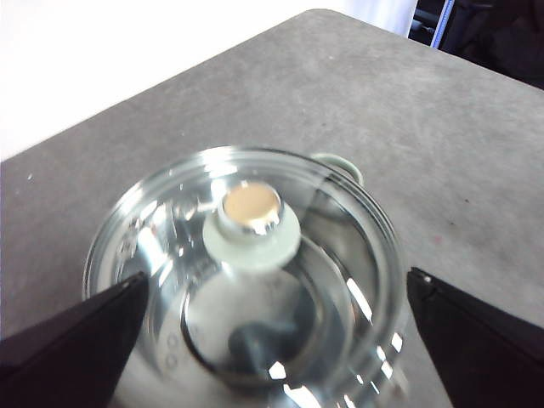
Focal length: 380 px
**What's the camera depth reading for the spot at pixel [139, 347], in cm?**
27.1

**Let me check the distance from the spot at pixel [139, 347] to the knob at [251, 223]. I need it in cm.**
12.0

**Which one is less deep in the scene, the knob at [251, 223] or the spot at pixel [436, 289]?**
spot at pixel [436, 289]

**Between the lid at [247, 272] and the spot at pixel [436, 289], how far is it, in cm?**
16.5

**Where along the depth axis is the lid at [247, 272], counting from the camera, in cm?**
26.2

